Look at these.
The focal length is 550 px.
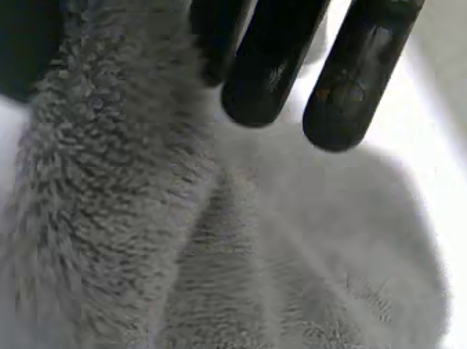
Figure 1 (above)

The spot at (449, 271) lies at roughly fifty-three centimetres from the camera.
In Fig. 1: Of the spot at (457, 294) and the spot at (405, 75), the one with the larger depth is the spot at (405, 75).
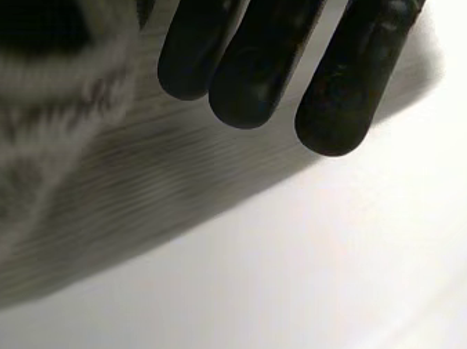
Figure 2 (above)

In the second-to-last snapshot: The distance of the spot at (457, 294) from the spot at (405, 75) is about twenty-five centimetres.
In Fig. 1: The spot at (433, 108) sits sixty-four centimetres from the camera.
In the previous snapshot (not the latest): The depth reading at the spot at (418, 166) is fifty-eight centimetres.
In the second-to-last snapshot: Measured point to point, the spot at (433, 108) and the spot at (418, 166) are ten centimetres apart.
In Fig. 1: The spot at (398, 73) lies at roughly sixty-three centimetres from the camera.
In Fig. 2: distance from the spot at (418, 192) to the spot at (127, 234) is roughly nineteen centimetres
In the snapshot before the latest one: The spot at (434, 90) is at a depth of sixty-four centimetres.
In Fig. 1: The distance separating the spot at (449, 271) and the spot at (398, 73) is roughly twenty-three centimetres.
